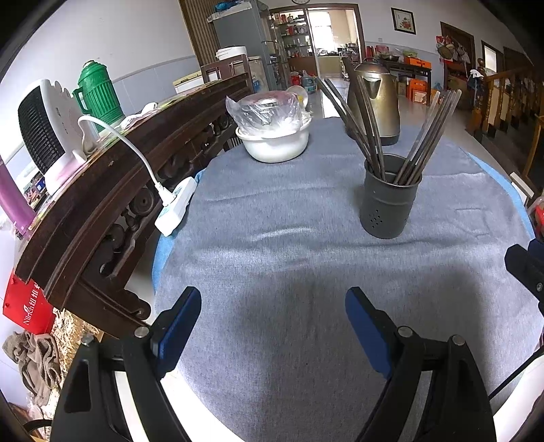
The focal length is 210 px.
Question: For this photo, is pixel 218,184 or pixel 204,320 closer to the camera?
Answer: Pixel 204,320 is the nearer one.

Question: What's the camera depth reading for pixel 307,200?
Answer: 363 mm from the camera.

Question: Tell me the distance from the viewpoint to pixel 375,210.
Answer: 252 mm from the camera.

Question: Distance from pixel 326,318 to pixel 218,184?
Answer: Just about 360 mm.

